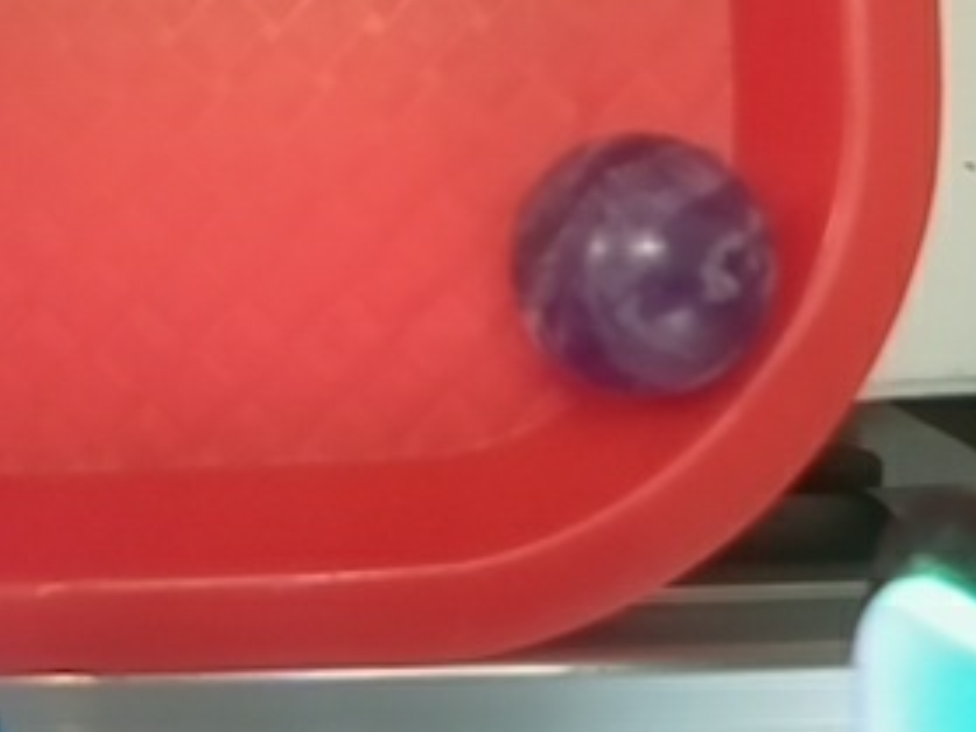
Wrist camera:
Would a finger opening of 2 in be too small for the tiny shiny purple ball? (yes/no)
Answer: No
With the wrist camera held in place, toward which side should the tiny shiny purple ball be moved to centre it horizontally in the image?
Answer: left
